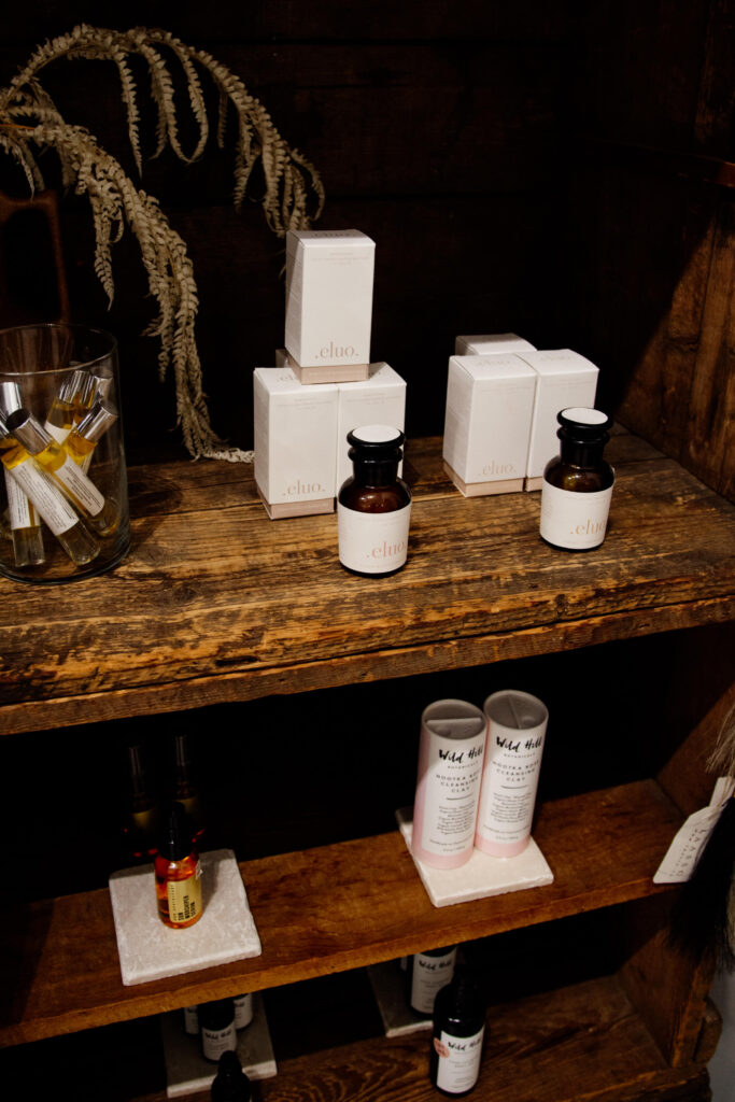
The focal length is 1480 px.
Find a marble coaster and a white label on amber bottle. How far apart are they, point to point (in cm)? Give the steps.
Marble coaster: pixel (477, 872), depth ≈ 114.4 cm
White label on amber bottle: pixel (575, 517), depth ≈ 101.7 cm
Difference across the image ≈ 27.8 cm
Depth difference = 114.4 − 101.7 = 12.7 cm
Total distance = √(difference across the image² + depth difference²) = √(27.8² + 12.7²) = 30.6 cm
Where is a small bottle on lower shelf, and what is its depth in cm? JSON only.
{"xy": [178, 872], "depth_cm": 107.9}
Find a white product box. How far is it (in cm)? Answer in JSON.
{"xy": [293, 443], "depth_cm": 104.3}
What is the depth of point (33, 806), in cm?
121.2
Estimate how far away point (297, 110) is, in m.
1.123
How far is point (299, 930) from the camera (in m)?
1.105
